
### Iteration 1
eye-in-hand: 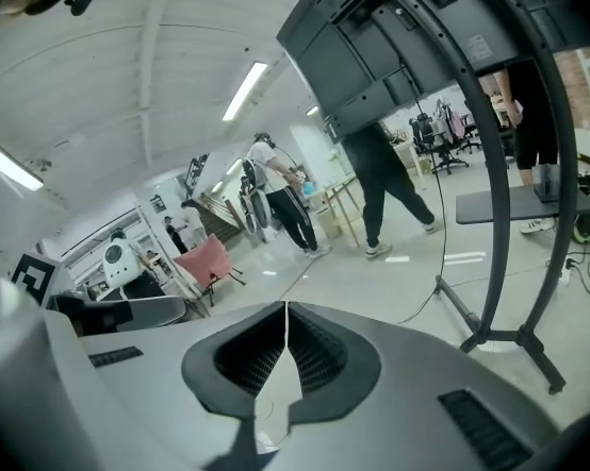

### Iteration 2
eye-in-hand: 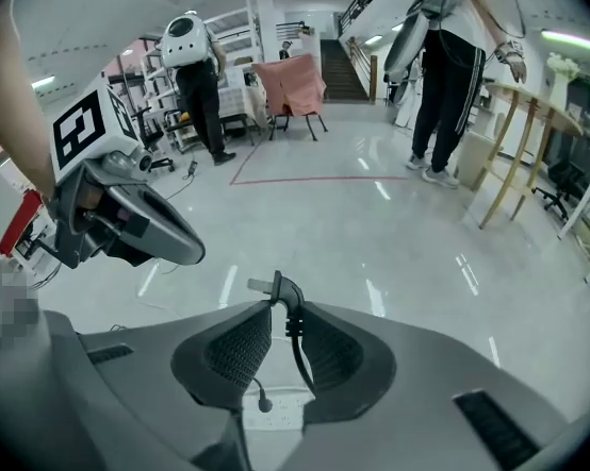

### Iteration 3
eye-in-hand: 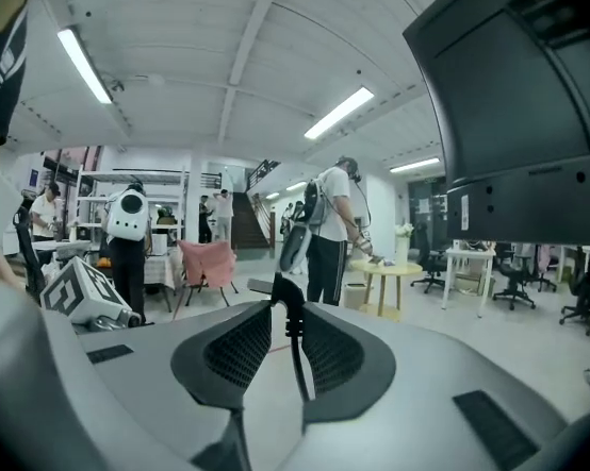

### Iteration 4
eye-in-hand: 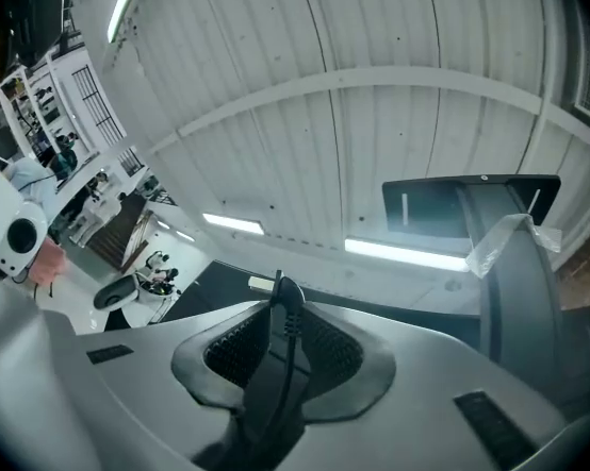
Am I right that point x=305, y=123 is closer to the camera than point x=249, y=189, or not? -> yes
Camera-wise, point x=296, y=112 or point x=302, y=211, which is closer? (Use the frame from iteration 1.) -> point x=302, y=211
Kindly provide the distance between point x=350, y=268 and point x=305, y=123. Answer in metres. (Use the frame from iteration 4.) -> 2.18
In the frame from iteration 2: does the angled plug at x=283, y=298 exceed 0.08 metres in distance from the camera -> yes
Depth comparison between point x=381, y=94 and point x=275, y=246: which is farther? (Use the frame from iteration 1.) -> point x=275, y=246
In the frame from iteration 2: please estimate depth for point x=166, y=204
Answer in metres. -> 0.15
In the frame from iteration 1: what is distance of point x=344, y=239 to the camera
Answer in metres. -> 2.01
